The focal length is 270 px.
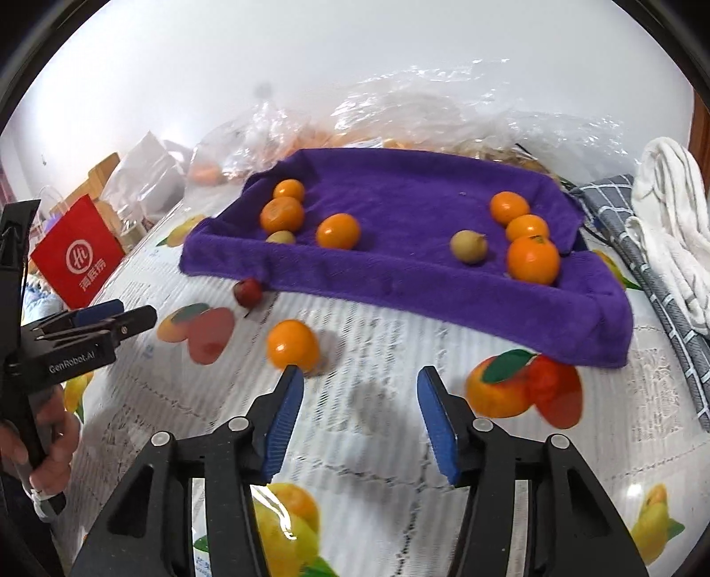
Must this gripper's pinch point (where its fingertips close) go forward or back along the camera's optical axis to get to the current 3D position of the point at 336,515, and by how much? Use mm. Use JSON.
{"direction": "back", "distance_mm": 26}

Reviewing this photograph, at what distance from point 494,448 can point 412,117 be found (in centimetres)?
37.9

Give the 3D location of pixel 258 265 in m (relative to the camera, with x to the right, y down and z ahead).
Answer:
(-0.077, -0.028, 0.195)

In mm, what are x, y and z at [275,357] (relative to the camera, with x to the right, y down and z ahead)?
(-48, 31, 145)

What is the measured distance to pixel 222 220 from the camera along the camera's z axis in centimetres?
22.5

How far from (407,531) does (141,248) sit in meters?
0.43

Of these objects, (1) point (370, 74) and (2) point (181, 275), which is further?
(1) point (370, 74)

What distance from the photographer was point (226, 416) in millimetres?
142

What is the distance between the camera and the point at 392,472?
0.383 ft

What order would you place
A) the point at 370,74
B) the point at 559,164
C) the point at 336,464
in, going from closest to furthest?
the point at 336,464, the point at 559,164, the point at 370,74

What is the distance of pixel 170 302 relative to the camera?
0.21 metres

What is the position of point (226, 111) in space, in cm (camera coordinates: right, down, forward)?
(-27.3, -38.6, 40.3)

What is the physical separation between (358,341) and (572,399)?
0.475ft

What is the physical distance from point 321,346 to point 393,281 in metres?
0.06

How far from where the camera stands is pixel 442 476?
112 mm

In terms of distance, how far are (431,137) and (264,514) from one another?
15.58 inches

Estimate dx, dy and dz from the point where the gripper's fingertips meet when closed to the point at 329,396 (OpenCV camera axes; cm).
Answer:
(-1.9, 1.7, 1.9)

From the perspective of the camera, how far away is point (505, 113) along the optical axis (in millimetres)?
246

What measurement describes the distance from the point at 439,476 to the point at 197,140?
71.9 centimetres

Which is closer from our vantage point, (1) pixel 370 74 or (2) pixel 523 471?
(2) pixel 523 471

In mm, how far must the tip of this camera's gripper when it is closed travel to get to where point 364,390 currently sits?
24

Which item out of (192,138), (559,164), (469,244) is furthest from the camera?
(192,138)

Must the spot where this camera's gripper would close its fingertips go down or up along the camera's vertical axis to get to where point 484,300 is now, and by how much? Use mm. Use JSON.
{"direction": "up", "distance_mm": 38}

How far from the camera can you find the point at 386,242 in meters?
0.23

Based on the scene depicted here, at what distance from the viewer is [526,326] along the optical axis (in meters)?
0.15

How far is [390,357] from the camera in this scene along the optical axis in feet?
0.53
